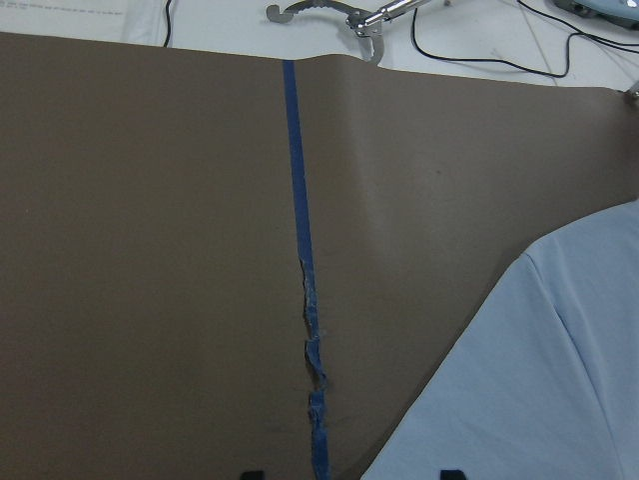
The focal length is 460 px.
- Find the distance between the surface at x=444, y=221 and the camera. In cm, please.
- About 36.9 centimetres.
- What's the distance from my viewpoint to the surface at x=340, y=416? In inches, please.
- About 11.1 inches.
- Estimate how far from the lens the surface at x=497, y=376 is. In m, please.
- About 0.315 metres.
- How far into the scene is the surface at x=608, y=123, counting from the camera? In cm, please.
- About 46.9 centimetres.
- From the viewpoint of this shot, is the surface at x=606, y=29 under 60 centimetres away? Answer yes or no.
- No.
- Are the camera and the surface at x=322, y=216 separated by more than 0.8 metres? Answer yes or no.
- No.
